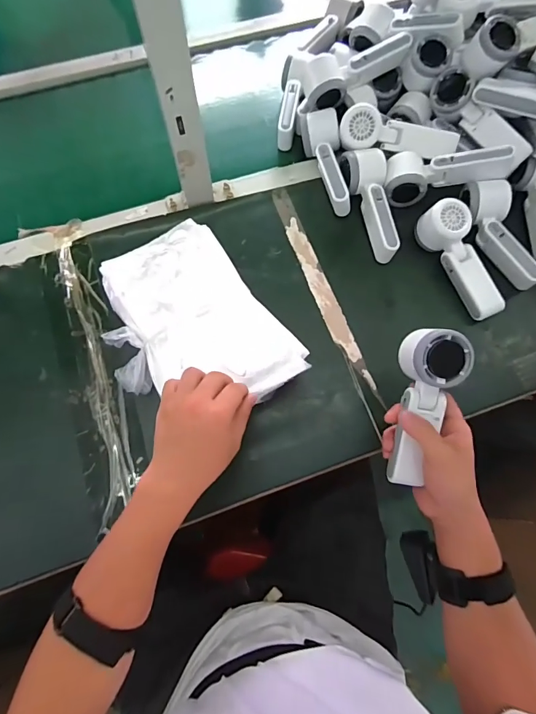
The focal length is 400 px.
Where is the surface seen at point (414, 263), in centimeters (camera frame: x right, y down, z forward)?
(20.9, -13.3, 56.5)

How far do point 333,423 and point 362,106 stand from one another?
17.46 inches

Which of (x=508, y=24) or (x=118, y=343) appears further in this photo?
(x=508, y=24)

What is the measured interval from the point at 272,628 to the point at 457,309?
48.2 centimetres

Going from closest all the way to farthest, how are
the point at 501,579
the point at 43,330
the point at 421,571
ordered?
the point at 501,579 < the point at 421,571 < the point at 43,330

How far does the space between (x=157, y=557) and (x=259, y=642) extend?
22.9 centimetres

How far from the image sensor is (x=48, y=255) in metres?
0.561

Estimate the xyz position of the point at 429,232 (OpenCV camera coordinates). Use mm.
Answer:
(222, -171, 545)

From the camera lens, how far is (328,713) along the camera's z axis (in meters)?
0.336

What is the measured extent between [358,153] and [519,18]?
29.3 cm

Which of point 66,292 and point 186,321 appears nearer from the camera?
point 186,321

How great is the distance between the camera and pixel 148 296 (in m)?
0.470

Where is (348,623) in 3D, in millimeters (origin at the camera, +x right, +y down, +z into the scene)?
(109, 360, 536)

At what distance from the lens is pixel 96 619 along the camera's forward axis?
32.1cm

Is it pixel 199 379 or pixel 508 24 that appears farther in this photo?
pixel 508 24

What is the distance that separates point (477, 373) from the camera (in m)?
0.529

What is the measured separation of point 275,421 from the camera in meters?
0.491

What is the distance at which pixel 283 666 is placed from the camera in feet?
1.346

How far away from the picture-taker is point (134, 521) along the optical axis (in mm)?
351

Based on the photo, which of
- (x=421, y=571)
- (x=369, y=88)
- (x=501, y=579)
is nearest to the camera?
(x=501, y=579)

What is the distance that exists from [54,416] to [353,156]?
1.730 ft

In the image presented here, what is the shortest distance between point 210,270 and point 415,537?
39.3 cm

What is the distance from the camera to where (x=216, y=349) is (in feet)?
1.503
